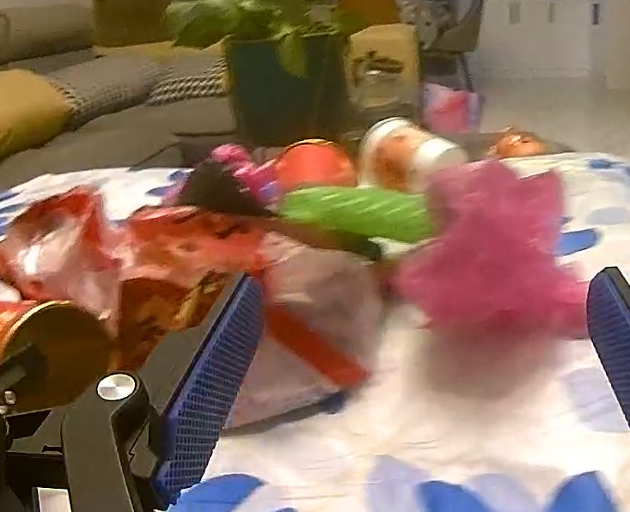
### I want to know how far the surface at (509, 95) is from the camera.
147.2 in.

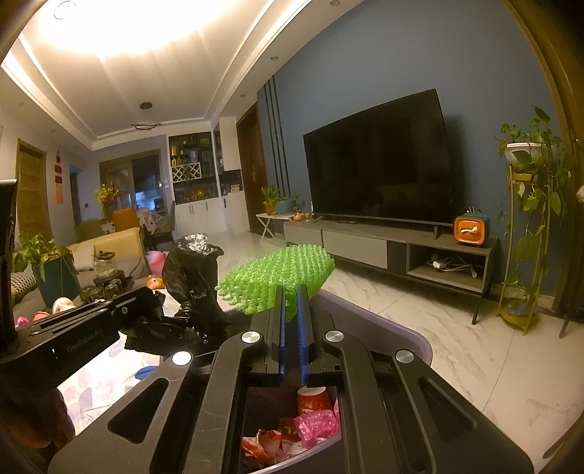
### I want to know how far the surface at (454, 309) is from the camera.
39.3 in.

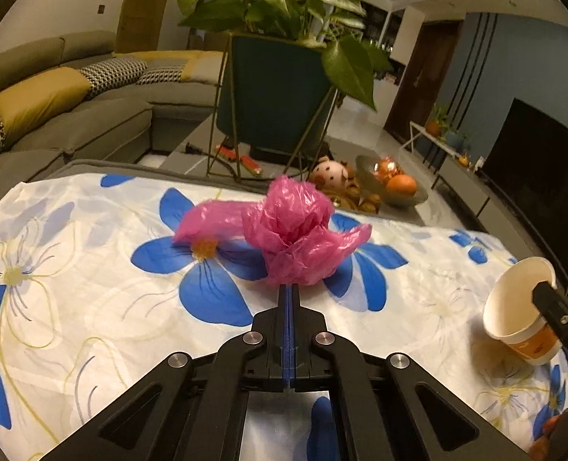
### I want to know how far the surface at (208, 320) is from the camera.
4.5 in.

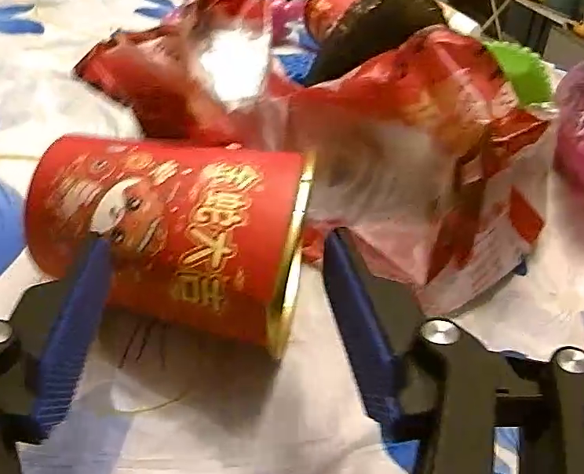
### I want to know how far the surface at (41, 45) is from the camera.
9.8 in.

